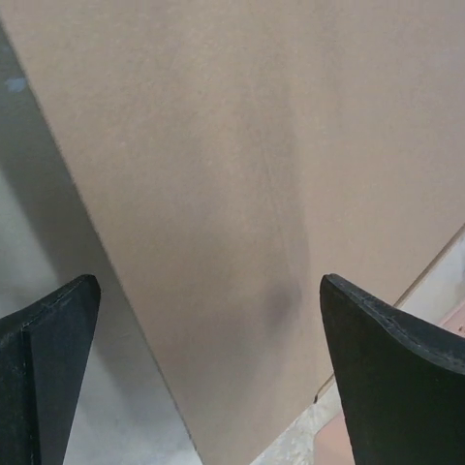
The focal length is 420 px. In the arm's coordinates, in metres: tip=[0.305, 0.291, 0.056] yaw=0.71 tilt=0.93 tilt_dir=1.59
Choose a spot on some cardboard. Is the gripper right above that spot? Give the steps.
Cardboard: pixel (263, 123)
Going straight down, the gripper lands at: (207, 282)
Gap right in the image ≈ 0.012 m
Gap up in the image ≈ 0.054 m
Image right, in the arm's axes = (cos(yaw), sin(yaw)) = (cos(0.71), sin(0.71)) = (0.758, 0.652)
Image up, in the arm's axes = (-sin(yaw), cos(yaw)) = (-0.652, 0.758)
Move = gap right × image right + gap up × image up = 0.012 × (0.758, 0.652) + 0.054 × (-0.652, 0.758) = (-0.026, 0.049) m
New position = tip + move = (0.305, 0.291) + (-0.026, 0.049) = (0.279, 0.340) m
Length of the move = √((-0.026)² + 0.049²) = 0.055 m
Lined up (within 0.02 m)? 0.055 ≥ 0.02, so no
